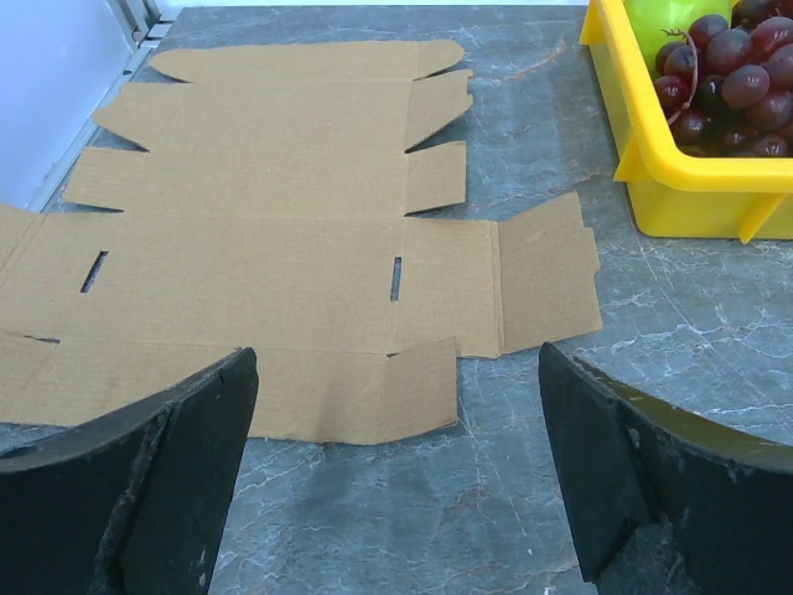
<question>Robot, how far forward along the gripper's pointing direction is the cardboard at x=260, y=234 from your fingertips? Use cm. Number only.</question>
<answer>13.5</answer>
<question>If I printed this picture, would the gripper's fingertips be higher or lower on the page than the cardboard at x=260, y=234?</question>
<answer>lower</answer>
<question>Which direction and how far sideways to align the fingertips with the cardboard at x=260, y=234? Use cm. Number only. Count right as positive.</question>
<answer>-8.2</answer>
